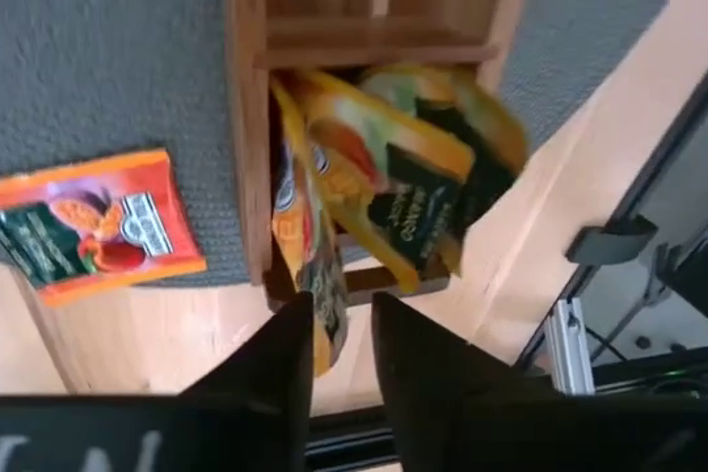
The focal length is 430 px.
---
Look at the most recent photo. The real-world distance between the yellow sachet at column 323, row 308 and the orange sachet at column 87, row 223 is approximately 11.7 centimeters.
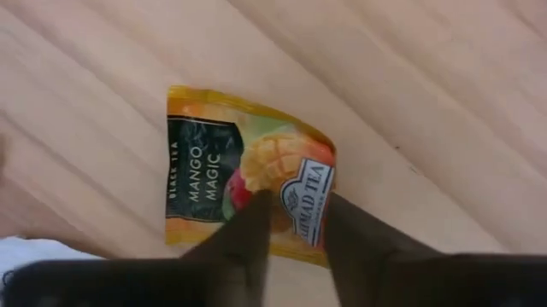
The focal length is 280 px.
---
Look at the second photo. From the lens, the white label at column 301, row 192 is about 9.2 centimeters away.
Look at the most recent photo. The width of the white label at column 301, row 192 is 1.6 centimeters.
